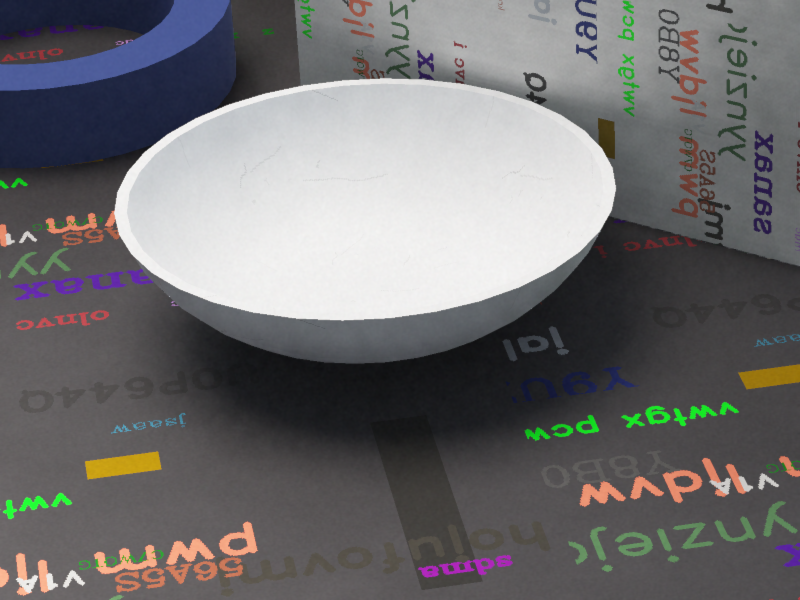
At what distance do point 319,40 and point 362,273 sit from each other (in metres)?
0.085

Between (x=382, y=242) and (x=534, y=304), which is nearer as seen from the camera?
(x=534, y=304)

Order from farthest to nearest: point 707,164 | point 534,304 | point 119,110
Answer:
point 119,110
point 707,164
point 534,304

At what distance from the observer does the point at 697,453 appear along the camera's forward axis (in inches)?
26.36

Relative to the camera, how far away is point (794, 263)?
29.11 inches

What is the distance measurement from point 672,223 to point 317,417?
0.121 metres

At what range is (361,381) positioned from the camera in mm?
703

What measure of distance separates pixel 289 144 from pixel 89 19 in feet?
0.459

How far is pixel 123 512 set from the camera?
2.166 feet

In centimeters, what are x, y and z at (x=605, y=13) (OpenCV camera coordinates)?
(5.2, -7.2, 73.6)

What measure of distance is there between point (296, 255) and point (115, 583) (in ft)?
0.455

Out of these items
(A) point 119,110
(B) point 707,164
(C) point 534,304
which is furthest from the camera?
(A) point 119,110

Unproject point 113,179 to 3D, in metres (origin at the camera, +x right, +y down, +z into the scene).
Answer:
(-0.079, -0.033, 0.798)

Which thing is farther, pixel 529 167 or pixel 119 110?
pixel 119 110

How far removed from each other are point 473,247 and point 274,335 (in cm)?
8.7

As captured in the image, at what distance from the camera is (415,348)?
0.683 m

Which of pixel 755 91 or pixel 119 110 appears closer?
pixel 755 91

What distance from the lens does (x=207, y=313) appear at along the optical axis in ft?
2.247

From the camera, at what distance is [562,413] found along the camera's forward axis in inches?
27.04

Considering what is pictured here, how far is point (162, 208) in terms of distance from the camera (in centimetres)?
73.8

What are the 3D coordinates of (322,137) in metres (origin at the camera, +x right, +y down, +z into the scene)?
(-0.020, -0.043, 0.770)

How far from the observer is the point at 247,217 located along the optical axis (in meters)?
0.756

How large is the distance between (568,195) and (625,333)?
1.66 inches
